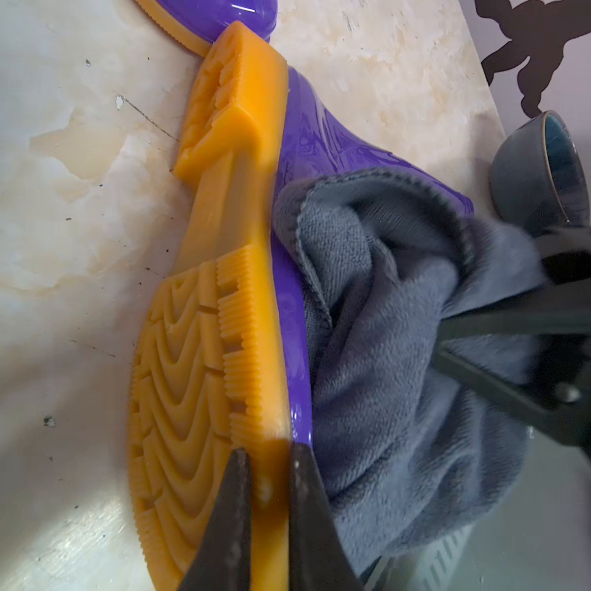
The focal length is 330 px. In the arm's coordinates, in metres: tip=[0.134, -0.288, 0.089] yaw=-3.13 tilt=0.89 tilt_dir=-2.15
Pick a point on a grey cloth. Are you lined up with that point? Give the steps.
Grey cloth: pixel (418, 450)
Going straight down, the gripper lands at: (262, 471)
Gap right in the image ≈ 0.070 m
Gap up in the image ≈ -0.003 m
Image right, in the arm's axes = (cos(yaw), sin(yaw)) = (cos(-3.13), sin(-3.13)) = (-1.000, -0.012)
Image up, in the arm's axes = (-sin(yaw), cos(yaw)) = (0.012, -1.000)
Move = gap right × image right + gap up × image up = 0.070 × (-1.000, -0.012) + (-0.003) × (0.012, -1.000) = (-0.070, 0.002) m
New position = tip + move = (0.134, -0.288) + (-0.070, 0.002) = (0.064, -0.286) m
Length of the move = √((-0.070)² + 0.002²) = 0.070 m
Lined up (within 0.02 m)? 0.070 ≥ 0.02, so no
